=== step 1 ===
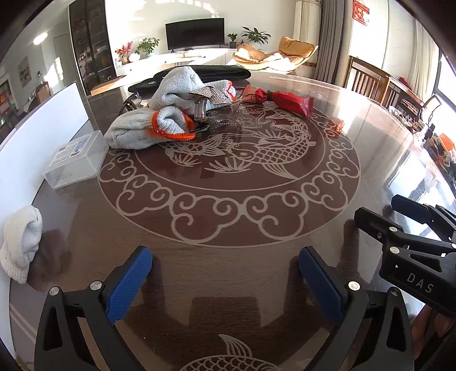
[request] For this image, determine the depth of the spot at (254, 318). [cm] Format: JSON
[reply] {"answer_cm": 9.3}
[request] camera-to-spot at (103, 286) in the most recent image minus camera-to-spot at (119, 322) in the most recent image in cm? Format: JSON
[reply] {"answer_cm": -2.2}
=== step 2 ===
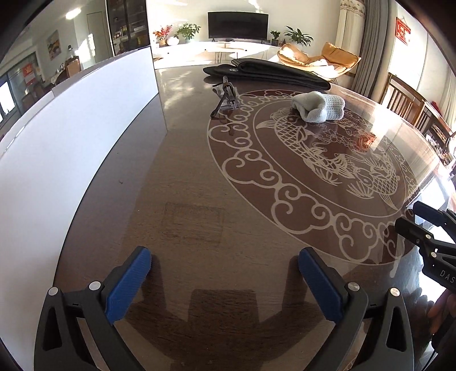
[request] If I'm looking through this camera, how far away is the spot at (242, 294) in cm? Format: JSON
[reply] {"answer_cm": 10.0}
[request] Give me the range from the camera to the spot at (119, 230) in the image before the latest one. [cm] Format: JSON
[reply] {"answer_cm": 13.0}
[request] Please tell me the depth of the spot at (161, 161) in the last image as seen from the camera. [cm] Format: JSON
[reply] {"answer_cm": 16.7}
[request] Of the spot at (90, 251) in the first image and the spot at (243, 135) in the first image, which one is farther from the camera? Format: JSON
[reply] {"answer": "spot at (243, 135) in the first image"}
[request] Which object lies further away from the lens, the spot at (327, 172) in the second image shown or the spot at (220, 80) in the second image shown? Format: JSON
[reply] {"answer": "spot at (220, 80) in the second image shown"}
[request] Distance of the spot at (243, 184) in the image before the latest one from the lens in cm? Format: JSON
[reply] {"answer_cm": 15.8}
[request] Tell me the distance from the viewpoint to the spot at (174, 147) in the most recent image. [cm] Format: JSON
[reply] {"answer_cm": 17.9}
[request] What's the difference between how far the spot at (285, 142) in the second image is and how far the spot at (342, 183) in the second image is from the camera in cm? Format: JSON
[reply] {"answer_cm": 3.3}
